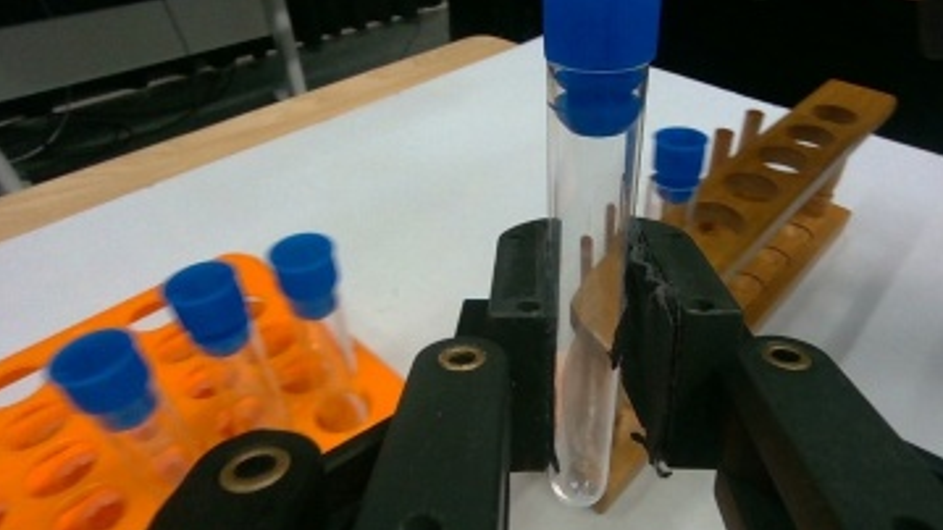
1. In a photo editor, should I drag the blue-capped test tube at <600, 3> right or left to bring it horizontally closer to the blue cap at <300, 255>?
left
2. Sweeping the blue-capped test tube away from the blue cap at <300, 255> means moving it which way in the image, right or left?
right
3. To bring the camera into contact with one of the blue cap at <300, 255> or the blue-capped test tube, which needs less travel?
the blue-capped test tube
